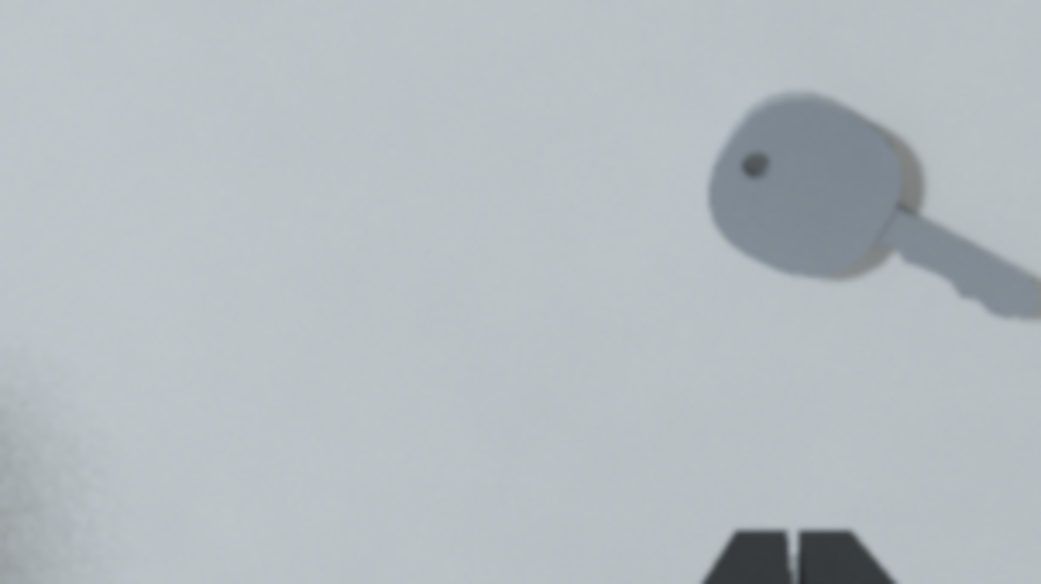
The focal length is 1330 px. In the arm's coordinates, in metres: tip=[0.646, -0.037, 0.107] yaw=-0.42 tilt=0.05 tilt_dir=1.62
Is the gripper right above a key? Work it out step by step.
Key: at (840, 204)
Going straight down, the gripper lands at: (769, 269)
Gap right in the picture ≈ 0.009 m
Gap up in the picture ≈ 0.012 m
Picture right, in the arm's axes = (cos(yaw), sin(yaw)) = (cos(-0.42), sin(-0.42)) = (0.913, -0.408)
Picture up, in the arm's axes = (-sin(yaw), cos(yaw)) = (0.408, 0.913)
Move = gap right × picture right + gap up × picture up = 0.009 × (0.913, -0.408) + 0.012 × (0.408, 0.913) = (0.013, 0.007) m
New position = tip + move = (0.646, -0.037) + (0.013, 0.007) = (0.659, -0.030) m
Length of the move = √(0.013² + 0.007²) = 0.015 m
Lined up (within 0.02 m)? 0.015 < 0.02, so yes
